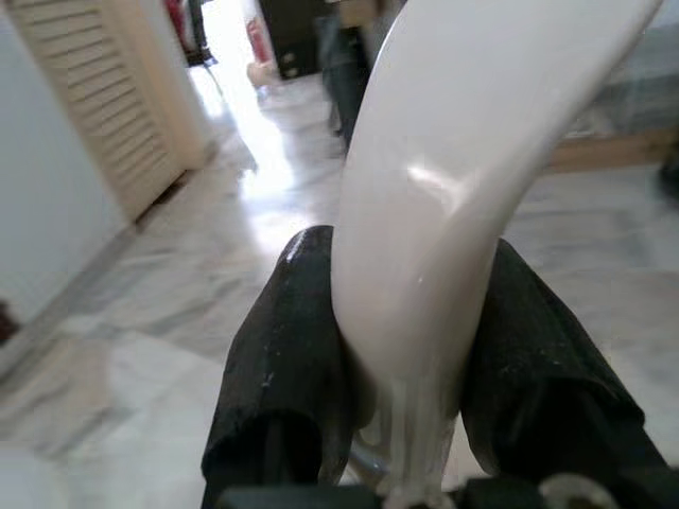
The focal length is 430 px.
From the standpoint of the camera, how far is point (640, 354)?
2.905 ft

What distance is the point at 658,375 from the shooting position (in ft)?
2.808

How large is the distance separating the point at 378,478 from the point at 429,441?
1.4 cm

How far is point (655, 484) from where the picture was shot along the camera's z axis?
9.5 cm

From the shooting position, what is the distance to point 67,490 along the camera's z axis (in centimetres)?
90.2

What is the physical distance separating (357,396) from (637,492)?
7.3 centimetres

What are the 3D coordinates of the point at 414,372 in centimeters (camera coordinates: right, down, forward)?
(1.0, 1.8, 6.1)

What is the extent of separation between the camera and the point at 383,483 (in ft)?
0.257

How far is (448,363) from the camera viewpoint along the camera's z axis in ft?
0.201

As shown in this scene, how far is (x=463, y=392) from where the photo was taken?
0.068m

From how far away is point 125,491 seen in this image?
88.0 centimetres

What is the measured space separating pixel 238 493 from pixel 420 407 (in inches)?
1.68

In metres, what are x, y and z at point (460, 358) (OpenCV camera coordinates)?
(0.017, 0.016, 0.062)

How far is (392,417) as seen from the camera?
6.7cm

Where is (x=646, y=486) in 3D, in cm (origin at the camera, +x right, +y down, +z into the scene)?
(6.7, 5.2, 9.4)

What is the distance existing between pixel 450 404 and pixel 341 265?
29 mm
